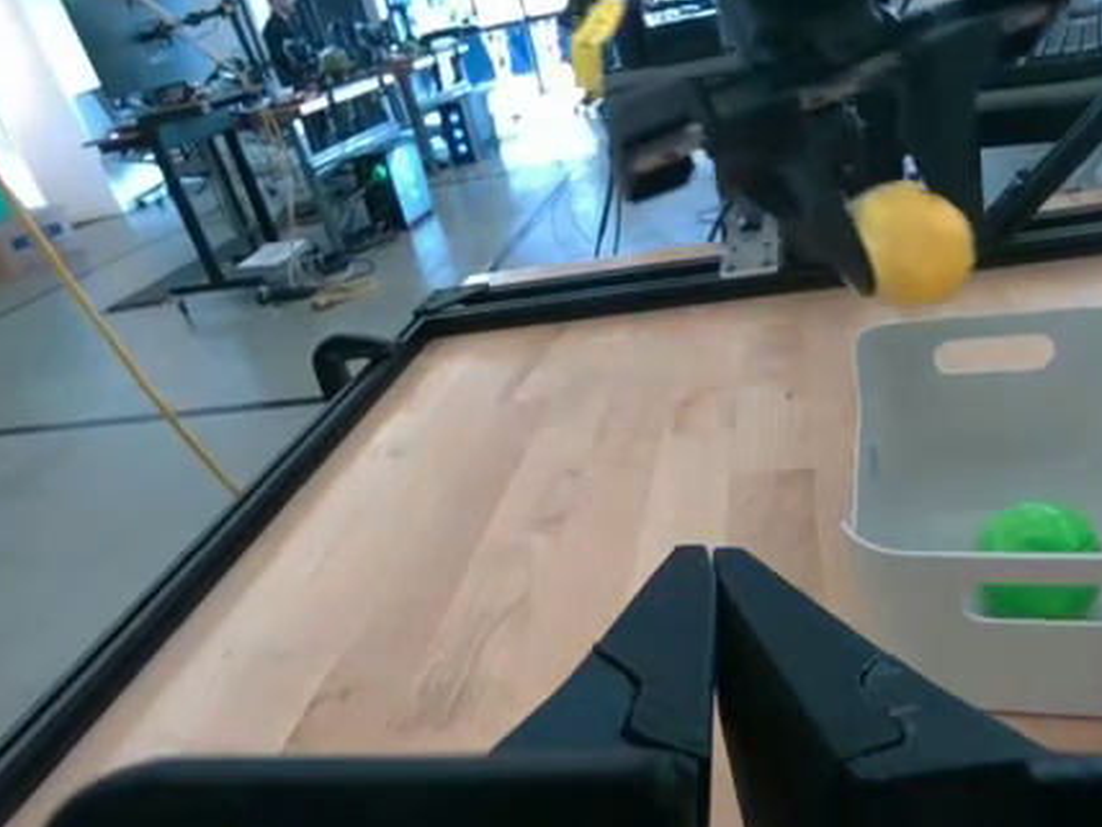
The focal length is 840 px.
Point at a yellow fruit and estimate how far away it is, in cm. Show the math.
Location: (910, 222)
Opposite edges: (899, 182), (936, 300)
Size in the image = sqrt((936 - 899)**2 + (300 - 182)**2) = 124 px
Real size ~ 4.4 cm
Distance from the camera = focal length * real size / size in the image = 840 * 4.4 / 124 = 29.8 cm
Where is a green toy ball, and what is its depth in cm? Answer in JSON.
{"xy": [1036, 526], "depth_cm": 32.1}
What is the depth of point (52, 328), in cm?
447.4
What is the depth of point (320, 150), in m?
4.38
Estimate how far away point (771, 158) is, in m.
0.30
